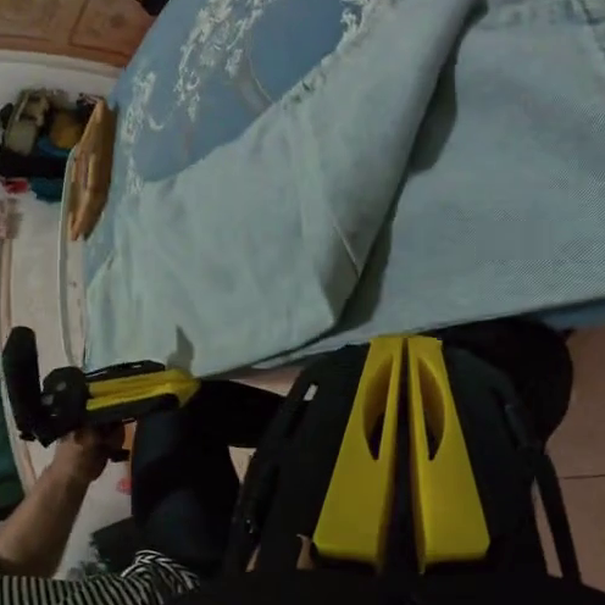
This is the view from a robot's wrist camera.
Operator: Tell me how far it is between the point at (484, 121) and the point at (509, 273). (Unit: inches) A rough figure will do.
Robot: about 4 inches
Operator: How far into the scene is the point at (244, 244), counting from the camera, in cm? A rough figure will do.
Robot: about 40 centimetres
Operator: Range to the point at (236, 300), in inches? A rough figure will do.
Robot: about 17 inches
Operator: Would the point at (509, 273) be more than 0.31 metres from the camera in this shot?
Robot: no
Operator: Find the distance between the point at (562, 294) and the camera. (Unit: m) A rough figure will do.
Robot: about 0.17 metres
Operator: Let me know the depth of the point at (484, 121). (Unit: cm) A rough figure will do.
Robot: about 20 centimetres
